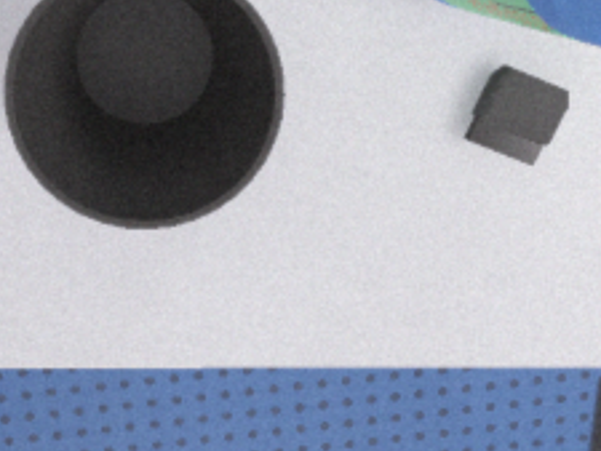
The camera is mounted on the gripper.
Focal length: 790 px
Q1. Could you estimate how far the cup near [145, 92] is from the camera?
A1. around 31.8 centimetres

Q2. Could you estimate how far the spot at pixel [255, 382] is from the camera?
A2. around 38.2 centimetres

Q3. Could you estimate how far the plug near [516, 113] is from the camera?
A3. around 34.6 centimetres

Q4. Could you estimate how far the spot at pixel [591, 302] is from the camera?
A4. around 39.8 centimetres

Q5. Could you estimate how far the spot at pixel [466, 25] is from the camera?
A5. around 33.8 centimetres

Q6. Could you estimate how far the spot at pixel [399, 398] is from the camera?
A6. around 39.9 centimetres

